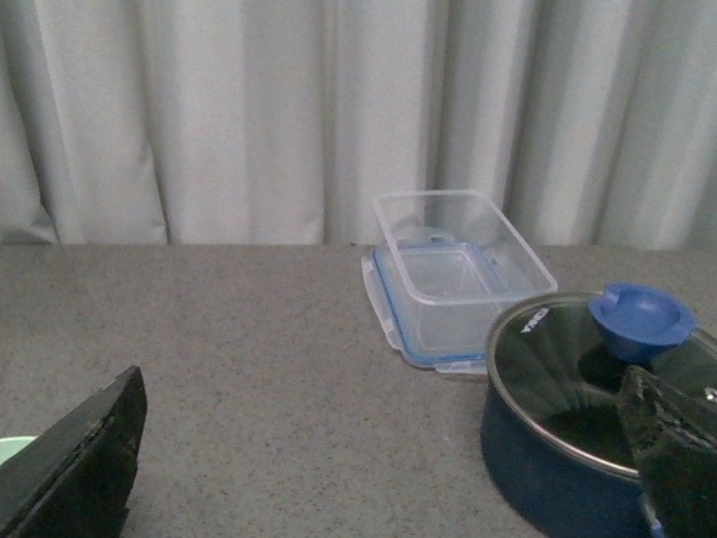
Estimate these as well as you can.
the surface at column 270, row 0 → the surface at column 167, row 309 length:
325 mm
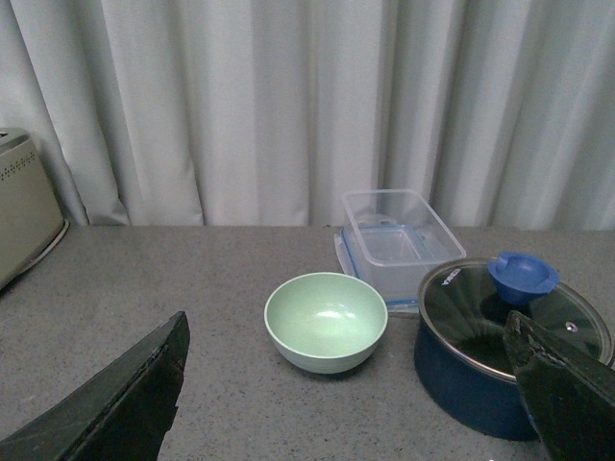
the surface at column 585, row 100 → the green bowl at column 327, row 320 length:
515 mm
